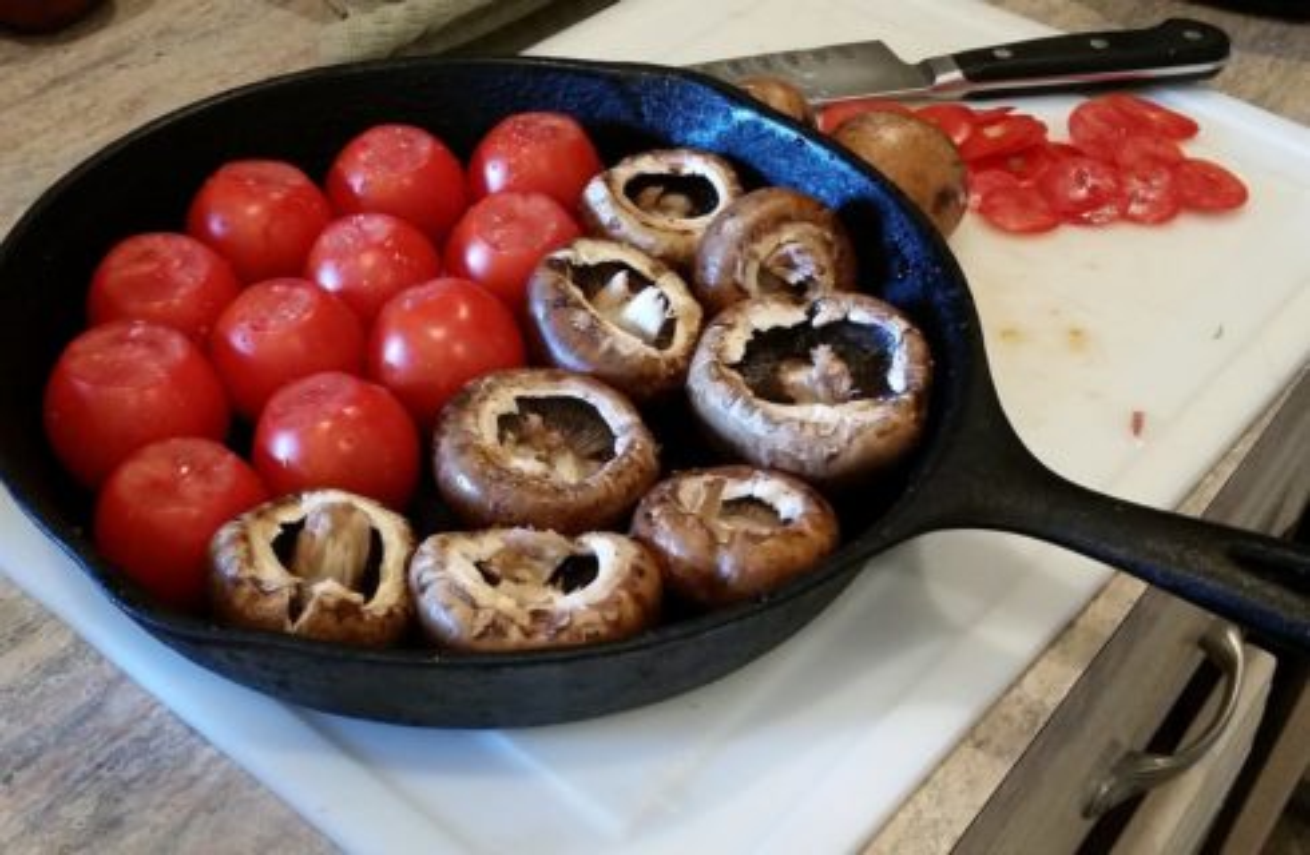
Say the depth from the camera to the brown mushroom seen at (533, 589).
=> approx. 68.9cm
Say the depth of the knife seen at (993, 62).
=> approx. 93.9cm
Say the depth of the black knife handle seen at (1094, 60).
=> approx. 94.0cm
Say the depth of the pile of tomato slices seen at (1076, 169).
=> approx. 90.3cm
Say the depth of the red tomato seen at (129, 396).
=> approx. 72.9cm
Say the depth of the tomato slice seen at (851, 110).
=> approx. 92.8cm
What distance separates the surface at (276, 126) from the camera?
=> approx. 82.6cm
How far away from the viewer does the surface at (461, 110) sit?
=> approx. 85.0cm
